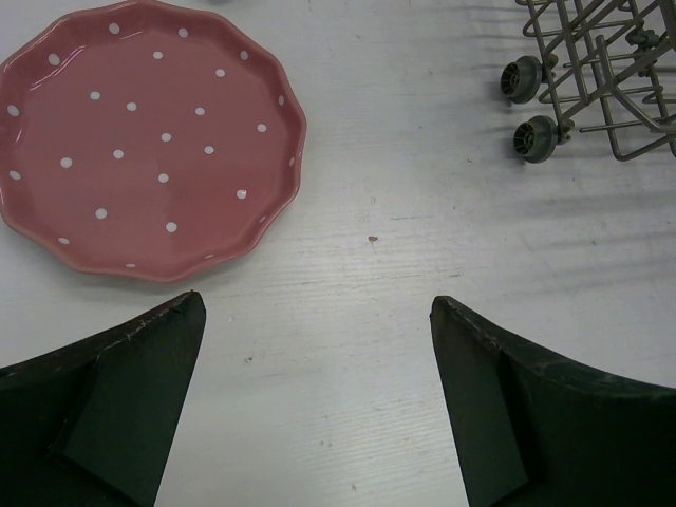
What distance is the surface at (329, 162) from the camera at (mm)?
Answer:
306 millimetres
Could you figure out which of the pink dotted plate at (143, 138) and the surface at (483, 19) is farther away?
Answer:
the surface at (483, 19)
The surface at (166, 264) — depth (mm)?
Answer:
257 millimetres
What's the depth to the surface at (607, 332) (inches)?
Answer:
12.6 inches
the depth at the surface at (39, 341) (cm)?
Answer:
24.5 centimetres
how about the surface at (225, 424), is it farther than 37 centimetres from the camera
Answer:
no
